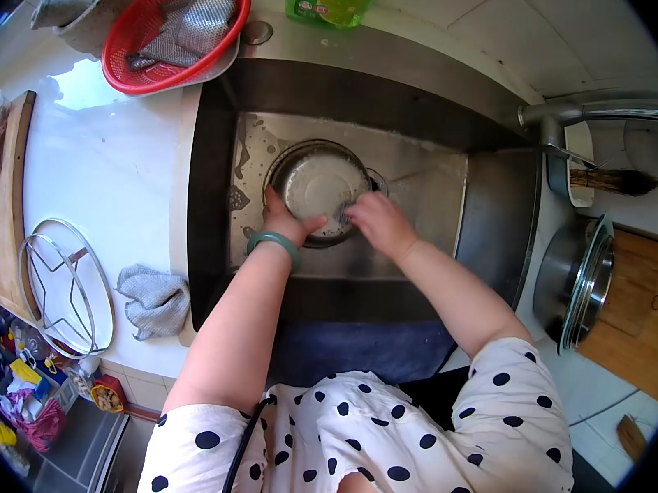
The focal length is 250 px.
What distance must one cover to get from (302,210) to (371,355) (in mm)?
239

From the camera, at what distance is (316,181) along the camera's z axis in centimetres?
38.5

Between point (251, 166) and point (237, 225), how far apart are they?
4.55 inches

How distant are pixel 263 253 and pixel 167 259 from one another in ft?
0.383

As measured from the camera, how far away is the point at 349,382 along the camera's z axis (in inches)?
11.05

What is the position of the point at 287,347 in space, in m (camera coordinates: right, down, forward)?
(-0.050, 0.127, 0.296)

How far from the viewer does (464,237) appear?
54.1 cm

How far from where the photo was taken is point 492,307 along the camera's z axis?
0.827 feet

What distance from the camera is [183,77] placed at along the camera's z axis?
0.158 m

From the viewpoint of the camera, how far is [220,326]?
0.209m

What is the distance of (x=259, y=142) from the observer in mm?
435

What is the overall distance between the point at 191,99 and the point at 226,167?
208 millimetres

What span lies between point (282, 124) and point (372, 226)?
0.261 meters

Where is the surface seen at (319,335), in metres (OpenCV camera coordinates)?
(-0.012, 0.113, 0.306)

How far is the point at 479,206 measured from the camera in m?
0.505

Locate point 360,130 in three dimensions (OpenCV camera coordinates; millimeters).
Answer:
(64, -227, 460)

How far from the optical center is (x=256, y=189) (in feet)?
1.492
